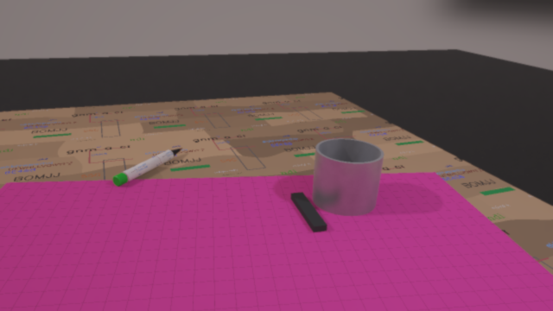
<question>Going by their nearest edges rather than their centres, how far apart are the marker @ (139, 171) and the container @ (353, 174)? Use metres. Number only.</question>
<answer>0.184</answer>
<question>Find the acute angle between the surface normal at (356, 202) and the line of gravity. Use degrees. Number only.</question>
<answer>89</answer>
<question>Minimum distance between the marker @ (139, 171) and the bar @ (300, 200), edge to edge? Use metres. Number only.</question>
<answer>0.167</answer>
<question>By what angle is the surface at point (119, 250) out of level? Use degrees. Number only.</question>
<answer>0</answer>
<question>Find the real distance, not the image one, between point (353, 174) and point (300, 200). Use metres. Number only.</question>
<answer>0.064</answer>
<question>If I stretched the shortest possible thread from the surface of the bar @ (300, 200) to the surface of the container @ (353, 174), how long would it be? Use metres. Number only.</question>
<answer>0.008</answer>
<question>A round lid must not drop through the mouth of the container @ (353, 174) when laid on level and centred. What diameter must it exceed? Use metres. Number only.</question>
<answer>0.063</answer>
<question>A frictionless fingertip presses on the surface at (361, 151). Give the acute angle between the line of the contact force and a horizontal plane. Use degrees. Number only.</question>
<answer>0</answer>
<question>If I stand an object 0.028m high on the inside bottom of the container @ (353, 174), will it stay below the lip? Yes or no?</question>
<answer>yes</answer>
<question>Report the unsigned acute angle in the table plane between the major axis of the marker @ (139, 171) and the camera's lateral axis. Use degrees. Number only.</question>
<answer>64</answer>
